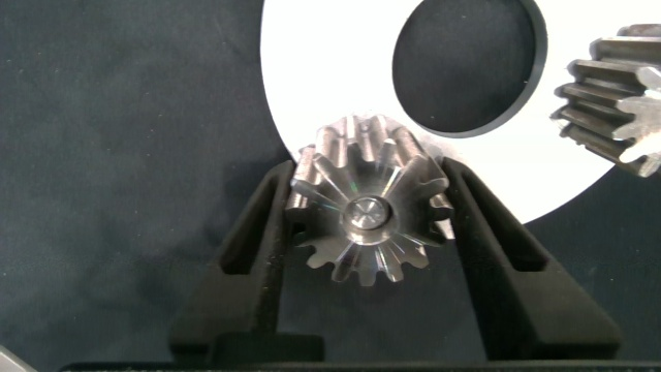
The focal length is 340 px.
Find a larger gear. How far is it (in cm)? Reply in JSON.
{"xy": [368, 215], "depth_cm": 10.2}
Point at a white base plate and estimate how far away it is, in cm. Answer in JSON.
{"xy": [341, 62], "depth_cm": 11.3}
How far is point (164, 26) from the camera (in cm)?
11.8
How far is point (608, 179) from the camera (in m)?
0.135
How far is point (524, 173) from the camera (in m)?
0.127
